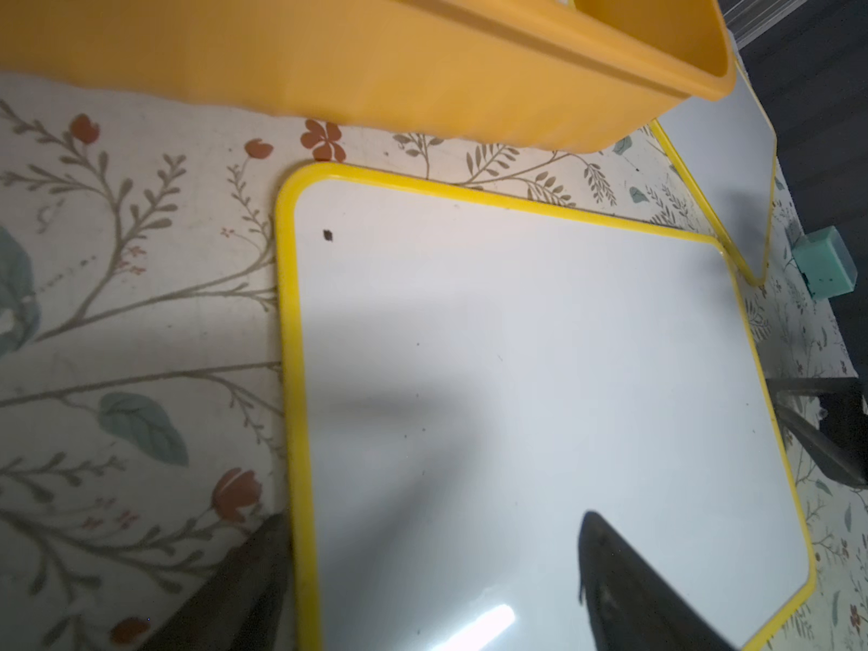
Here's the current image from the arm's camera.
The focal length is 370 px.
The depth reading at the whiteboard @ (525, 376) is 15.4 centimetres.
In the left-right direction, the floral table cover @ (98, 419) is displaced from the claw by 7.7 centimetres left.
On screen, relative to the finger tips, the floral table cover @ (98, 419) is higher.
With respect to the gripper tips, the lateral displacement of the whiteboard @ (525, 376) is 3.9 centimetres right.
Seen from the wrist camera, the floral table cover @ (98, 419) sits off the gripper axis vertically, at 3.2 centimetres up.
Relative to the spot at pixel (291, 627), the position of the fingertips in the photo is higher.
